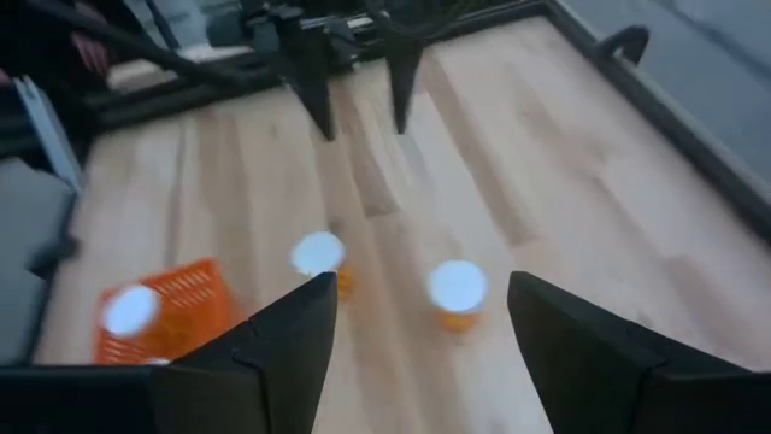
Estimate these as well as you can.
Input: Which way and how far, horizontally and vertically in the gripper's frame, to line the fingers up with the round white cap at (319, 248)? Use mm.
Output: 70 to the left, then 92 down
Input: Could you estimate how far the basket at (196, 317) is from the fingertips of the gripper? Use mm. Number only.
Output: 365
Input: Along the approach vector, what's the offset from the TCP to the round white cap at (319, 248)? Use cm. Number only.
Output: 22.3
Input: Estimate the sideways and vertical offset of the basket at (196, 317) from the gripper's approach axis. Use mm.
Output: 205 to the left, then 179 down
